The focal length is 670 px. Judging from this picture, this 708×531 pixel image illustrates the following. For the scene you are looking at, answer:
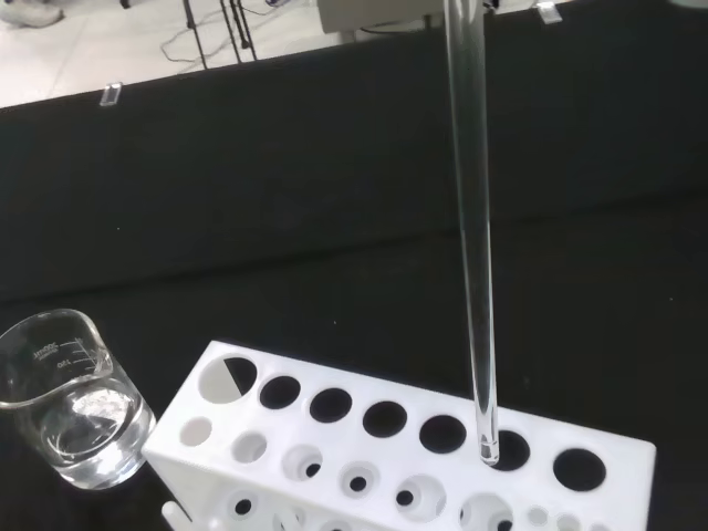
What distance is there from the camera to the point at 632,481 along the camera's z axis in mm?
281

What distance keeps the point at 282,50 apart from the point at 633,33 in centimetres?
180.8

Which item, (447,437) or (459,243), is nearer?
(447,437)

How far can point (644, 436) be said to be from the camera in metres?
0.388

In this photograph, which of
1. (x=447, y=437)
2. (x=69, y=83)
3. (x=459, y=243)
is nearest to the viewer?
(x=447, y=437)

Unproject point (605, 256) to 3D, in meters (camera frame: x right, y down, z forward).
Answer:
(0.178, -0.008, 0.487)

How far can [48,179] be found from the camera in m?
0.675

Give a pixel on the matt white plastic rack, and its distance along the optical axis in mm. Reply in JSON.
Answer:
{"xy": [398, 454], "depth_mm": 307}

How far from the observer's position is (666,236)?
1.609ft

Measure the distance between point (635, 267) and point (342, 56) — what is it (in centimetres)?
42.2

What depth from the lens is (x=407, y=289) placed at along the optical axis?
1.623ft

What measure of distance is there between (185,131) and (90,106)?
14.5 cm

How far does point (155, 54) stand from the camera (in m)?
2.493

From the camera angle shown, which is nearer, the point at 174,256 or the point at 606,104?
the point at 174,256

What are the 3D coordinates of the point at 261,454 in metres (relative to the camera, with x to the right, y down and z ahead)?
(-0.047, 0.092, 0.333)

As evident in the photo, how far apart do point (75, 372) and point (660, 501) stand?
35.0cm

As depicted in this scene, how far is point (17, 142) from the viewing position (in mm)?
736

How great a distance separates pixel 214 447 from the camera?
1.069 ft
